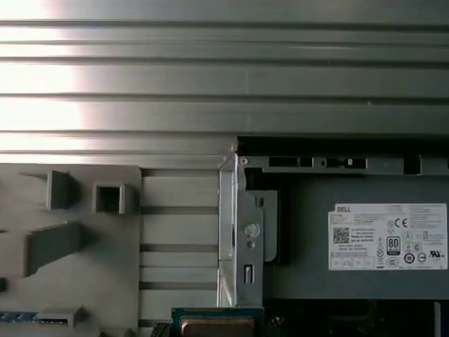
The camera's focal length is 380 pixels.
measured depth of the white sticker at pixel <372, 235> ... 241 millimeters
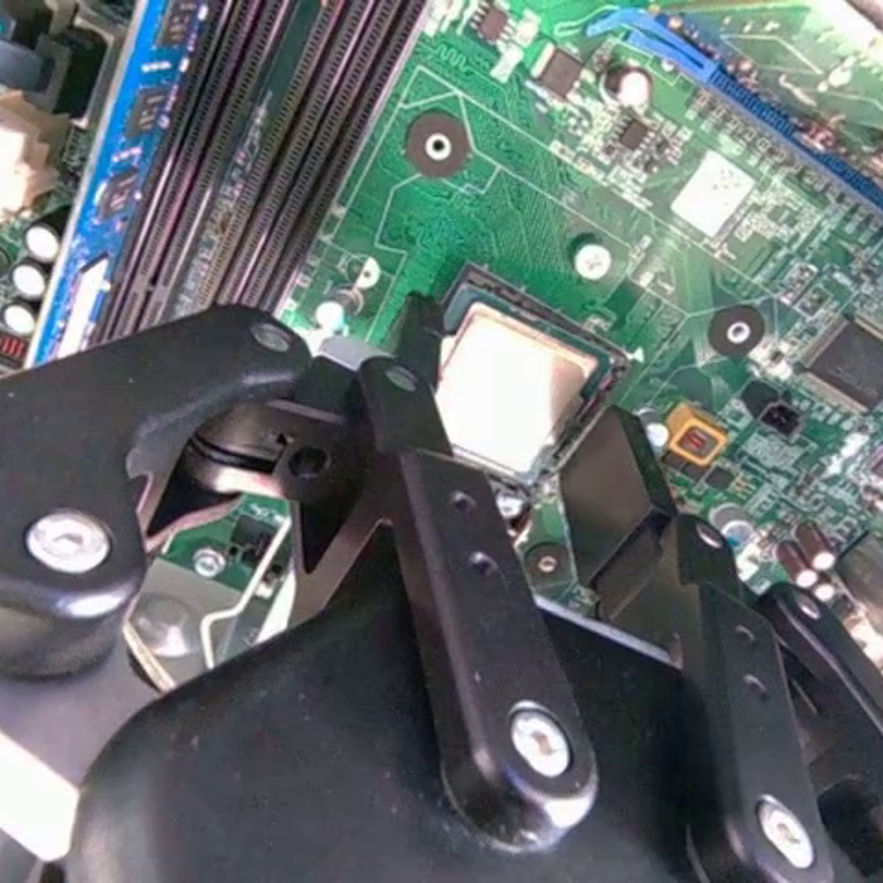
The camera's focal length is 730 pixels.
measured depth of the white sticker at pixel <718, 188> ... 144 millimeters
